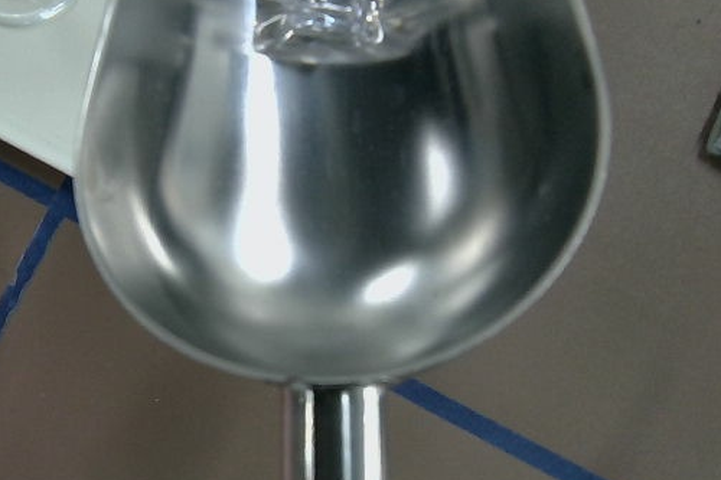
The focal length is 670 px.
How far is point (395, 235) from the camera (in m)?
0.170
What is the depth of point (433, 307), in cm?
15.6
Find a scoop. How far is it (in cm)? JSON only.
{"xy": [323, 227], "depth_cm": 17.4}
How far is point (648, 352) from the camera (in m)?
0.290
